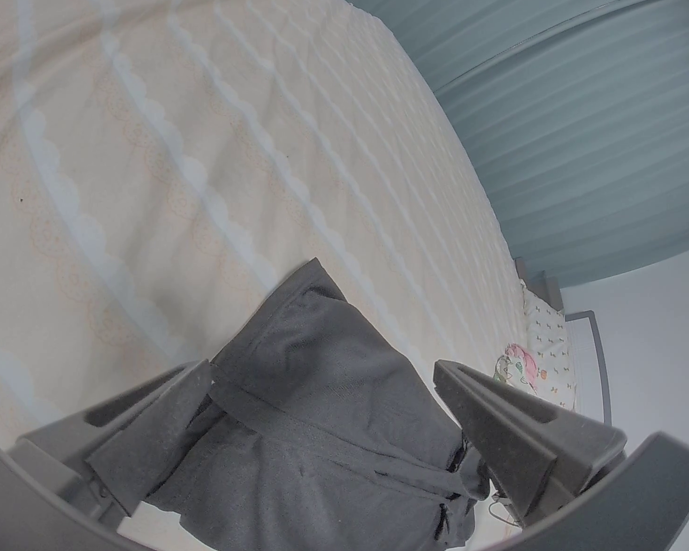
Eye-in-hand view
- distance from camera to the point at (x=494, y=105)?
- 104.7 centimeters
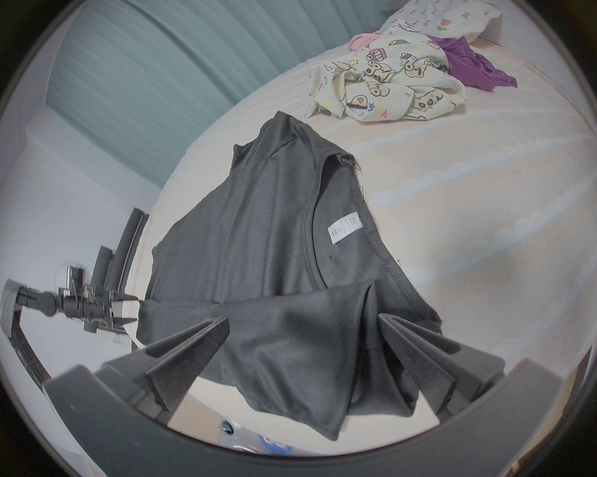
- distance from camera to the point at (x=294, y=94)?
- 37.9 centimeters
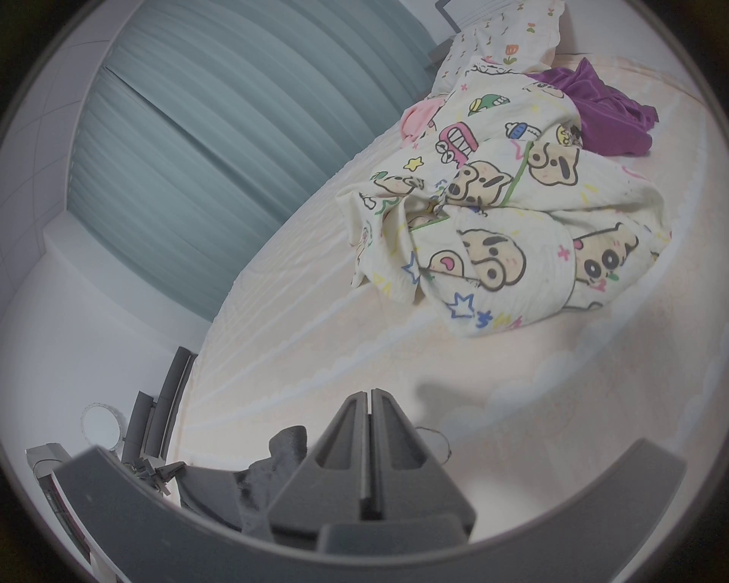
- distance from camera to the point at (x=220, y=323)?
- 81.6 centimeters
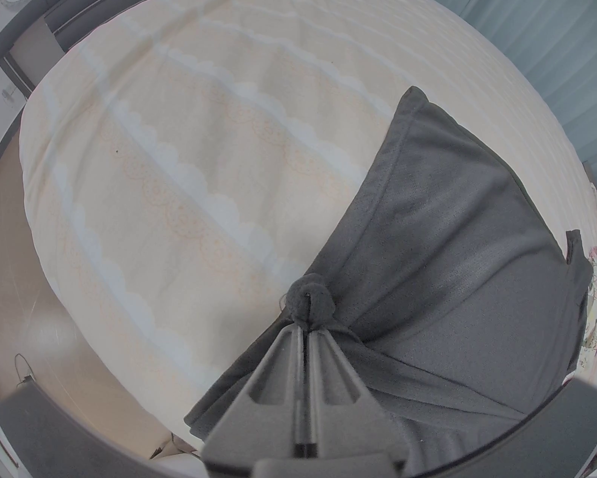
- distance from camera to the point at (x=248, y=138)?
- 11.9 centimeters
